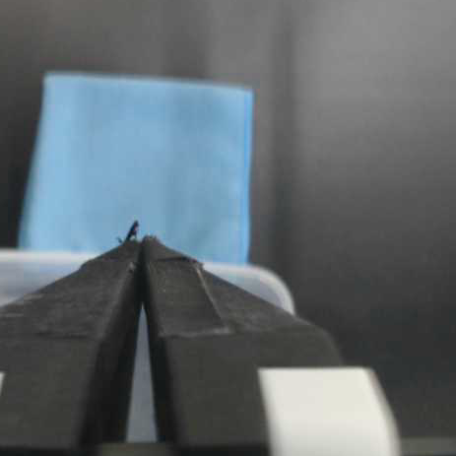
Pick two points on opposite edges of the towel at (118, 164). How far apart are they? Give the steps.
Physical size ≈ 14.6 cm
Edge pixels: (33, 159), (249, 174)
Size in pixels = sqrt((249 - 33)^2 + (174 - 159)^2) = 217 px
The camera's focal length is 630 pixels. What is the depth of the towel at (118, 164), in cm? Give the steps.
Depth = focal length * physical size / size in pixels = 630 * 14.6 / 217 = 42.4 cm
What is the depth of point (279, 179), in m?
0.425
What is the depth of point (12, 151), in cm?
42.6
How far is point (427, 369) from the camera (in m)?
0.388
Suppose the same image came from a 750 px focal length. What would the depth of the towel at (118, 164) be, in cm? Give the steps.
Depth = focal length * physical size / size in pixels = 750 * 14.6 / 217 = 50.5 cm
